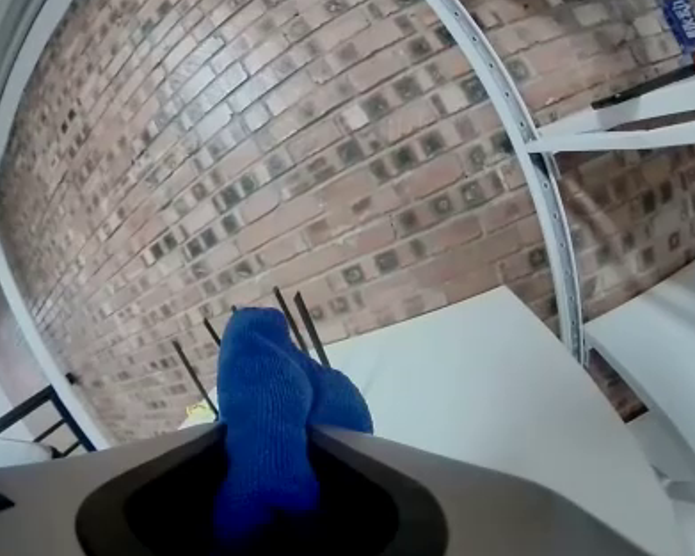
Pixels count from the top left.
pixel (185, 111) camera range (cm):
55.9
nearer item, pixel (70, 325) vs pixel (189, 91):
pixel (189, 91)
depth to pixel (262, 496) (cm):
6.6
